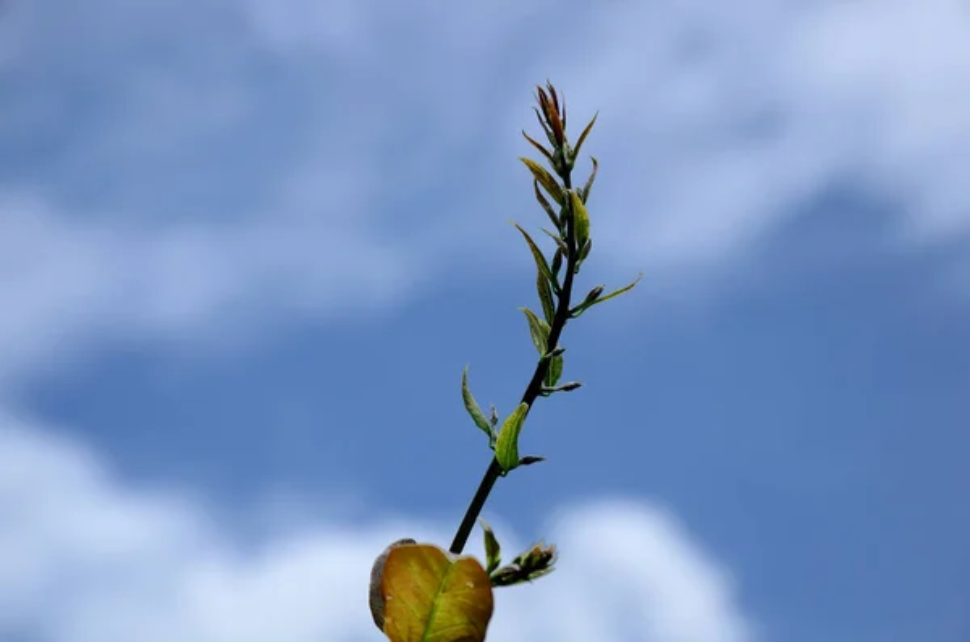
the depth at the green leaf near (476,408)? Depth: 39cm.
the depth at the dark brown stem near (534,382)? Depth: 36cm.
